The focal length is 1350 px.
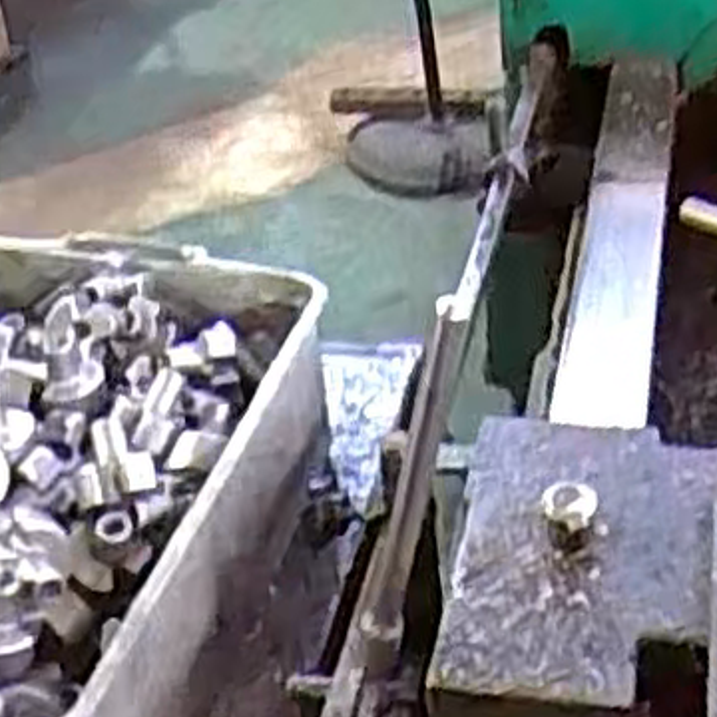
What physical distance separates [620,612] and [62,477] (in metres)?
0.313

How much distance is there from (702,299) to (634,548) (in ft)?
1.293

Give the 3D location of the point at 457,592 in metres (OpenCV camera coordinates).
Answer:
(0.048, 0.113, 0.665)

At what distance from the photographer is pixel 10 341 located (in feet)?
2.808

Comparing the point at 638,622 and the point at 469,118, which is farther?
the point at 469,118

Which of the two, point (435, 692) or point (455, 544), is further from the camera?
point (455, 544)

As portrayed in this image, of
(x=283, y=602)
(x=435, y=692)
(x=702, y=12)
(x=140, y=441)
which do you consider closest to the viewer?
(x=435, y=692)

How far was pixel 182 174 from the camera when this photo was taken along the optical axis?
114.27 inches

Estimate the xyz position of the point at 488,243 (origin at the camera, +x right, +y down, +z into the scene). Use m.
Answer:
(0.099, -0.086, 1.012)

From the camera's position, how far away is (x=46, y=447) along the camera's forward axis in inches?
30.17

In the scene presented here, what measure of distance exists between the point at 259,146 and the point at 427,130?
436mm

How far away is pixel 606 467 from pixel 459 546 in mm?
93

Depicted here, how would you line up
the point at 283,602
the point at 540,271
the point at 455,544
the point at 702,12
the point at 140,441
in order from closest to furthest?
1. the point at 455,544
2. the point at 140,441
3. the point at 283,602
4. the point at 702,12
5. the point at 540,271

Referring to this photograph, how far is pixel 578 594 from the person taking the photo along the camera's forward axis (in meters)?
0.659

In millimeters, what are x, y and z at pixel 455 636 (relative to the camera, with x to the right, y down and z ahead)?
(46, 130, 642)

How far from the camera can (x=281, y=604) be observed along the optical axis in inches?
33.66

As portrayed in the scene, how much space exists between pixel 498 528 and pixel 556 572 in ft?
0.151

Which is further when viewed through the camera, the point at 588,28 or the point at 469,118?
the point at 469,118

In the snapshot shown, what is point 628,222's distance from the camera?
1.083m

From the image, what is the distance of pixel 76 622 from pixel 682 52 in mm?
820

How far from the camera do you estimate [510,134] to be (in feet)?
3.605

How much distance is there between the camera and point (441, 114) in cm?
271.5

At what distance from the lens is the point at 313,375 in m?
0.902
